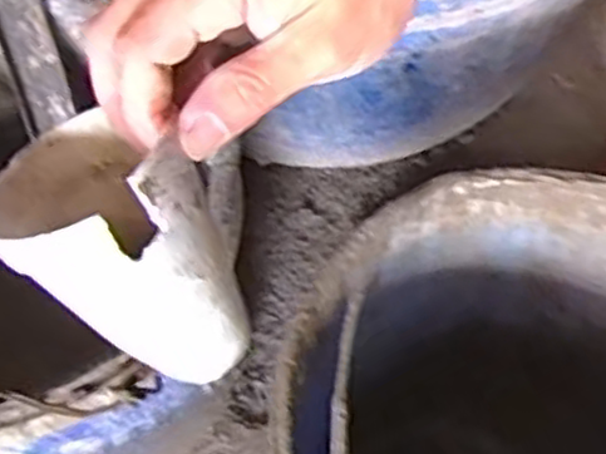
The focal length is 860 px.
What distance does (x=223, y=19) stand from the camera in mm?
279

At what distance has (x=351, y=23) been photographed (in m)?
0.282

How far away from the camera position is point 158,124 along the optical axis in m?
0.286

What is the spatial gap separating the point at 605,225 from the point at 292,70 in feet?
1.104

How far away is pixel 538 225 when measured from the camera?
57.6cm

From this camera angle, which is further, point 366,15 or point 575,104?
point 575,104

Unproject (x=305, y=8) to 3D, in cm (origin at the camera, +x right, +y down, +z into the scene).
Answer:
(0.1, -7.1, 28.0)

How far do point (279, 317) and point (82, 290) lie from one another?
559 mm

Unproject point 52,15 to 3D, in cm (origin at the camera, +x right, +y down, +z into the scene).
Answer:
(-18.1, -15.2, 62.6)

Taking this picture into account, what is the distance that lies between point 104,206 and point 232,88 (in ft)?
0.271

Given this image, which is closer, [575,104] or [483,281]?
[483,281]

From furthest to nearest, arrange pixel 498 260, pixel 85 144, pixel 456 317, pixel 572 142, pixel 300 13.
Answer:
pixel 572 142 > pixel 456 317 > pixel 498 260 > pixel 85 144 > pixel 300 13

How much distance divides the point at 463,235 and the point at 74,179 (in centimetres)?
32.6

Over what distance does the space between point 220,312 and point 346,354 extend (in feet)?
0.371

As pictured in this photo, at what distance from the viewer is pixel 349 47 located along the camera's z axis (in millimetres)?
286

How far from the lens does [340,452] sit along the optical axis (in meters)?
0.407

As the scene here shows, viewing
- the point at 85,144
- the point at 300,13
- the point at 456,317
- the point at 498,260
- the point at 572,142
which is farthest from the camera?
the point at 572,142

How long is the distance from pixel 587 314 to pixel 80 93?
1.373ft

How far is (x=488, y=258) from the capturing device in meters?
0.620

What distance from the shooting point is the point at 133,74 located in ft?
0.910

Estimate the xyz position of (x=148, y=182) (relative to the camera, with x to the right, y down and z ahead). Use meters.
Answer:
(-0.048, -0.014, 0.272)

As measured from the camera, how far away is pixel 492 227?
583 mm

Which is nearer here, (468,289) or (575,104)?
(468,289)
